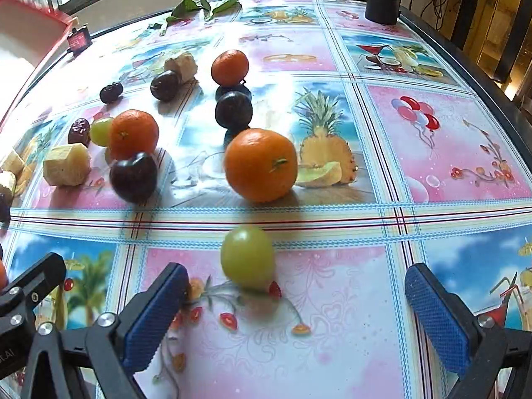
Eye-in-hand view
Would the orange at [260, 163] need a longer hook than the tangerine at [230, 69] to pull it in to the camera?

no

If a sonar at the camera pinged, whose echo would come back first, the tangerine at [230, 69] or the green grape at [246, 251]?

the green grape

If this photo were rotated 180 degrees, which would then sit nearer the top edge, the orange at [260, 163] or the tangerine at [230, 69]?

the orange

